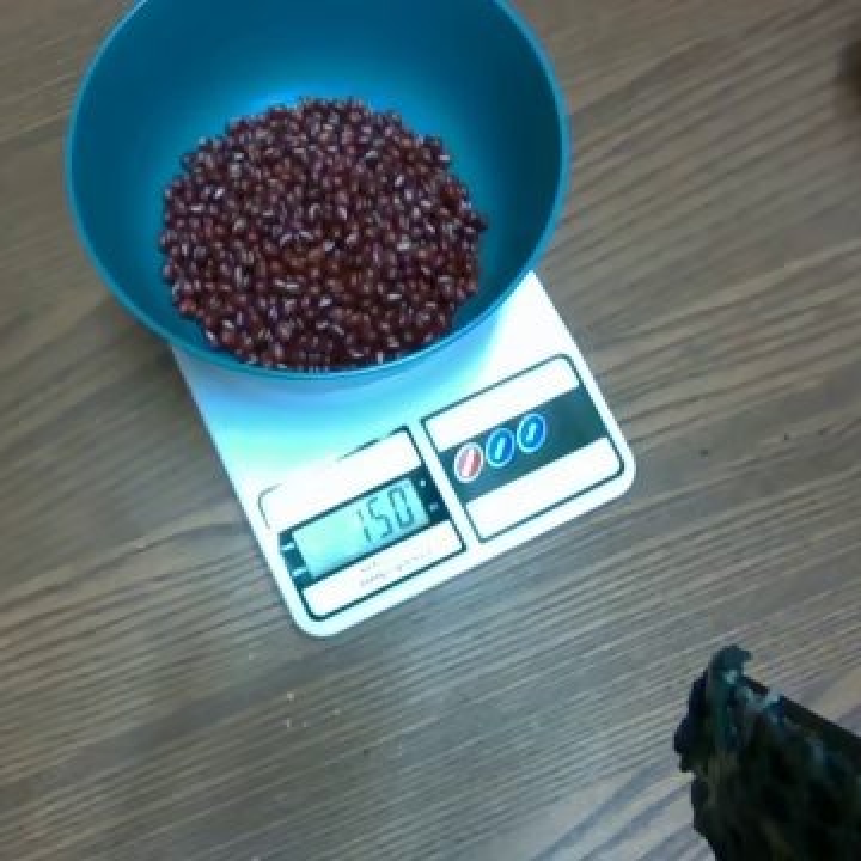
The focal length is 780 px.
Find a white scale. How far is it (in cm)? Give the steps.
Position in the image: (446, 479)
Edges: (240, 501), (575, 343)
Span in the image = √((575 - 240)² + (501 - 343)²) = 370 px
Actual span ≈ 15.3 cm
Depth = focal length · actual span / span in the image = 780 · 15.3 / 370 = 32.3 cm
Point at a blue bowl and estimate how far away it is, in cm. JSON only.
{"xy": [314, 178], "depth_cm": 31.1}
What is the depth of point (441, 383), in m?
0.319
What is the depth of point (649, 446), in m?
0.333
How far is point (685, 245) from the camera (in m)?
0.355
